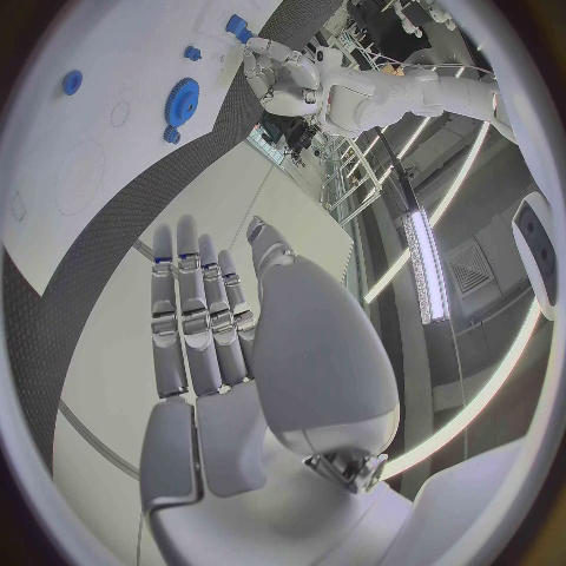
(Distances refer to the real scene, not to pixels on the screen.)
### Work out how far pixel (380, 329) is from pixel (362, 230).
5.8 ft.

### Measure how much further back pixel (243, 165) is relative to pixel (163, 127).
3.2 ft.

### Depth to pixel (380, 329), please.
6.2 ft.

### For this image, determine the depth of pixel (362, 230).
9.7 ft.

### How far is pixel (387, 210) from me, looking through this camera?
8.7 ft.

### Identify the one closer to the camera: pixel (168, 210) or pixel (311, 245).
Pixel (168, 210).

